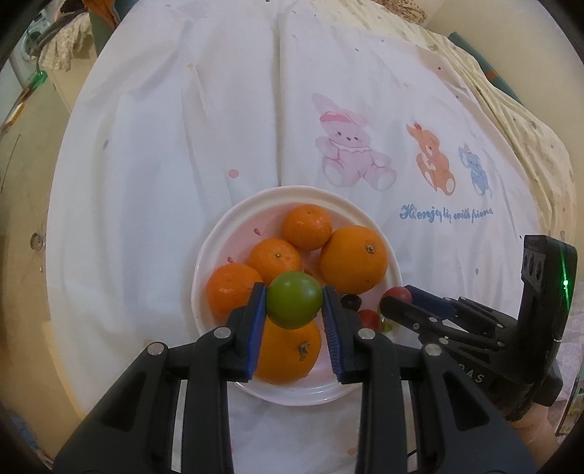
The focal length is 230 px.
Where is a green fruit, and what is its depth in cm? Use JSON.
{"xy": [295, 295], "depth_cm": 11.0}
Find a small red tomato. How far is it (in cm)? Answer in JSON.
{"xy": [400, 293], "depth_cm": 17.5}
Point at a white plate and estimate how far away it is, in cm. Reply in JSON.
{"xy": [254, 219], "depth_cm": 19.3}
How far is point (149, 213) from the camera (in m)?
0.17
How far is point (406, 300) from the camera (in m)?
0.17
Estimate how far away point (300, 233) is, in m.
0.19
